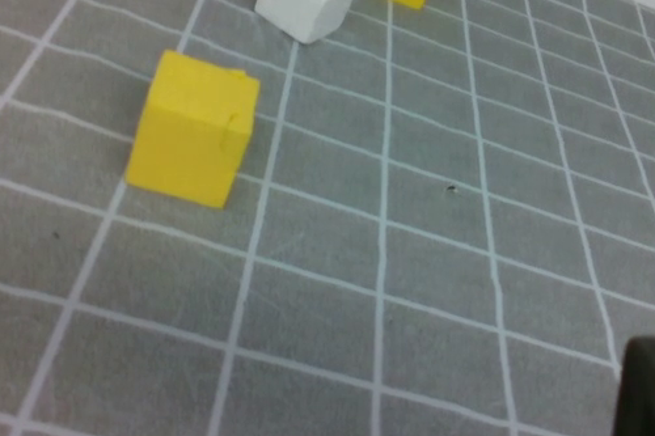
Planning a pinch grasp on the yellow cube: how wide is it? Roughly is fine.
Roughly 3 cm.
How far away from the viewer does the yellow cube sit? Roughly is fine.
Roughly 25 cm.
